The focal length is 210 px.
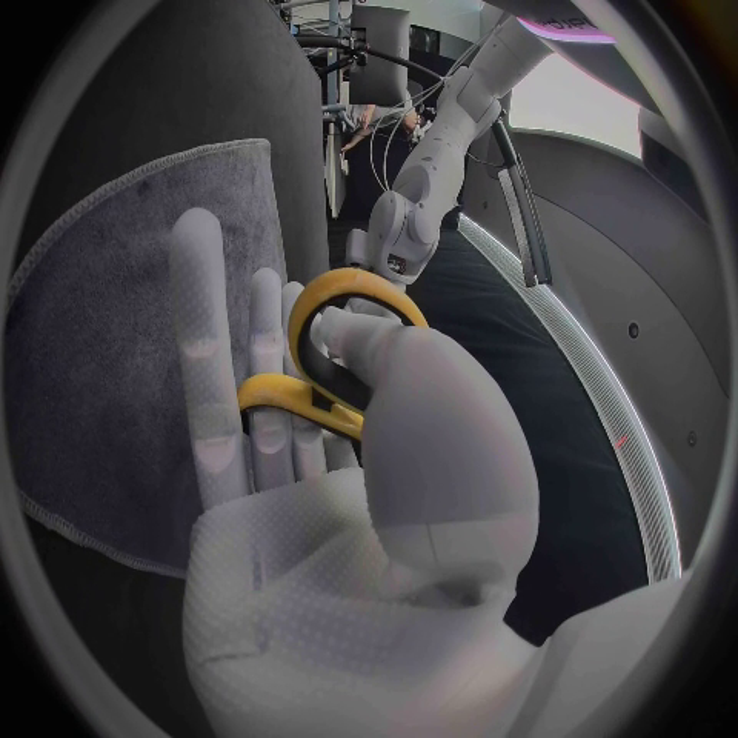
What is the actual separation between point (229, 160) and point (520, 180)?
2.529 feet

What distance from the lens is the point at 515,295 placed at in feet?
4.700

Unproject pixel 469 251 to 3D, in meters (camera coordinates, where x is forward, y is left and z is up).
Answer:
(1.858, -1.101, 0.962)

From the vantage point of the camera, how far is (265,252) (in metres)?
0.214

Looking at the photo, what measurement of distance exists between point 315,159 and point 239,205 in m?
0.409

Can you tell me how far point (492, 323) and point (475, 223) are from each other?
1238 mm

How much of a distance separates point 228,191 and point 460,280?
5.694ft

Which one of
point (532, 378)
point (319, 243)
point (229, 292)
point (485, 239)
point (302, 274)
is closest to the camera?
point (229, 292)

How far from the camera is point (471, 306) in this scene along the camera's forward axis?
134.9 centimetres

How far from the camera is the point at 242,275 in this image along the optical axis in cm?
17.1

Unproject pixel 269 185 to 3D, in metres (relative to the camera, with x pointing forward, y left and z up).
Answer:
(0.205, 0.117, 0.182)

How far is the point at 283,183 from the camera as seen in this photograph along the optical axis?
0.250 m

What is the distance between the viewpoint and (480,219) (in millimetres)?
1810

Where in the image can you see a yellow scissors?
(332, 359)

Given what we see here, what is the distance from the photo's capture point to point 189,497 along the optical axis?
104 mm

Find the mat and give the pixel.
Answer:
[131,354]

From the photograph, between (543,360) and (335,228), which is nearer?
(543,360)

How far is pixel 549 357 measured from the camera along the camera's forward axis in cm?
107.0

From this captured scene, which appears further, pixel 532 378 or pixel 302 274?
pixel 532 378
